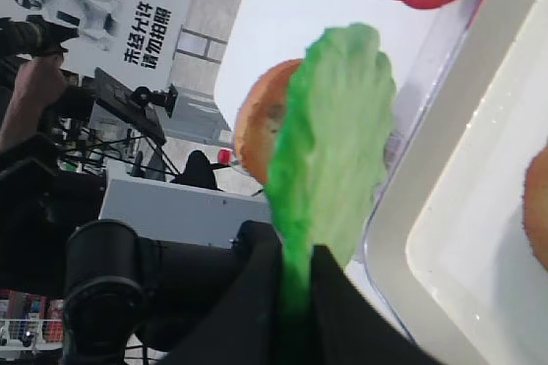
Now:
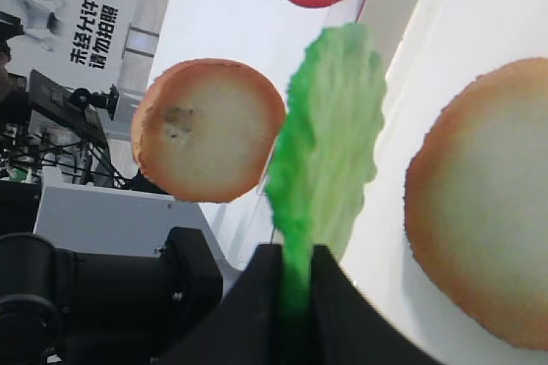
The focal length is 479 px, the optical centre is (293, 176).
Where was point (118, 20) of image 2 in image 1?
[171, 21]
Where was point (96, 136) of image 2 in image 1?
[156, 133]
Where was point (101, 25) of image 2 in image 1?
[154, 26]
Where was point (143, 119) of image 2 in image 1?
[249, 114]
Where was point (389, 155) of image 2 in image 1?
[496, 155]
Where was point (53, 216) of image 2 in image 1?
[117, 208]
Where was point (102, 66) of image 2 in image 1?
[154, 66]
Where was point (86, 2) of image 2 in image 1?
[141, 4]
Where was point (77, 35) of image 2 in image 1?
[131, 36]
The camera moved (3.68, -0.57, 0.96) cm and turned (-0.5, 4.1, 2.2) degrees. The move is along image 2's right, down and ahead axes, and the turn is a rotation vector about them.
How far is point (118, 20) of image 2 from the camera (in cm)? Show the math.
Same point in image 1: (171, 21)
Lens distortion: small
Corrected for the turn = (171, 21) rotated by (0.5, -4.1, -2.2) degrees = (127, 19)
Disparity in x = 127 - 118 = 9 px, too small to triangulate
Estimated depth ≈ 234.6 cm
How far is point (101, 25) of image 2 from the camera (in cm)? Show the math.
Same point in image 1: (154, 26)
Lens distortion: small
Corrected for the turn = (154, 26) rotated by (0.5, -4.1, -2.2) degrees = (110, 24)
Disparity in x = 110 - 101 = 9 px, too small to triangulate
Estimated depth ≈ 232.1 cm
